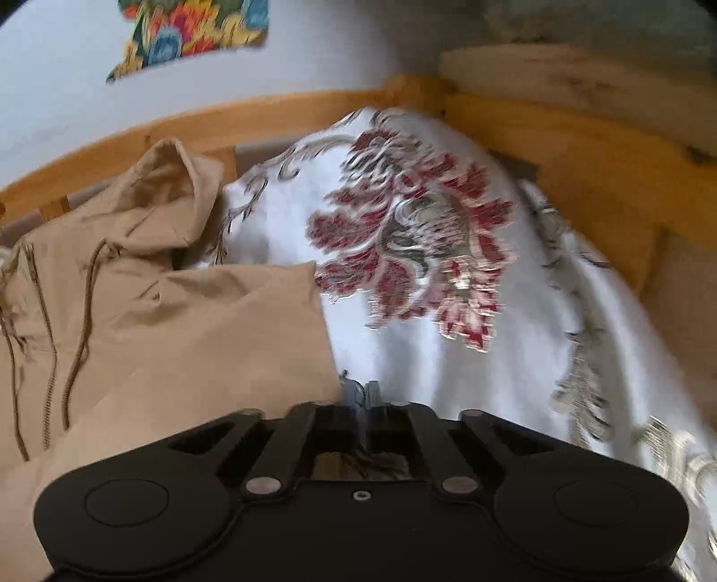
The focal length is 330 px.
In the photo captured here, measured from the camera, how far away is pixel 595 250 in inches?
7.29

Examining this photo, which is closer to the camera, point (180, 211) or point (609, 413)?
point (609, 413)

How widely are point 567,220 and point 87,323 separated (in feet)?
1.284

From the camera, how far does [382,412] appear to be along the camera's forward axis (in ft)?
0.337

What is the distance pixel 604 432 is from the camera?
14.2 cm

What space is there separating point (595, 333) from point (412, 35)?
0.477 m

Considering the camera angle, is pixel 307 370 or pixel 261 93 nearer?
pixel 307 370

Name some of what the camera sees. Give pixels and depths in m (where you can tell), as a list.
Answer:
- white bedspread [471,357]: 0.182 m
- jacket [179,339]

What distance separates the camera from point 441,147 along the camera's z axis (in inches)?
10.00

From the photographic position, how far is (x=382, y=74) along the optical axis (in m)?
0.404

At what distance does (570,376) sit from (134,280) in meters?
0.317

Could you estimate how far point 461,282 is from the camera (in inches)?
7.82

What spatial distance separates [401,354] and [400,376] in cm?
1.2

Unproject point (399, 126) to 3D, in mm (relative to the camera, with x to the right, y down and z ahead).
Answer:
(33, -164, 268)

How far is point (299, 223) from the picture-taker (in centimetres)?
22.9

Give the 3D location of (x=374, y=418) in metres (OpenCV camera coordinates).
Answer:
(0.004, 0.034, 0.101)

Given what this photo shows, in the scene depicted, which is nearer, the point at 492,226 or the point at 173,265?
the point at 492,226

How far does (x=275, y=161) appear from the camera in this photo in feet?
1.033
